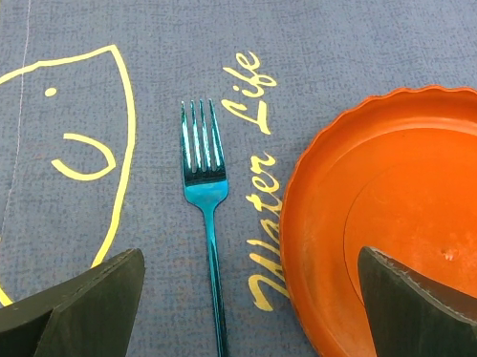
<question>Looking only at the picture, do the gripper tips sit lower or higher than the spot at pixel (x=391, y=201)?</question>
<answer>Lower.</answer>
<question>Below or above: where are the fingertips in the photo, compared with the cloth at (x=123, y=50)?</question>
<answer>Below.</answer>
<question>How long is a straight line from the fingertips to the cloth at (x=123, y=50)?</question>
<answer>170 mm.</answer>
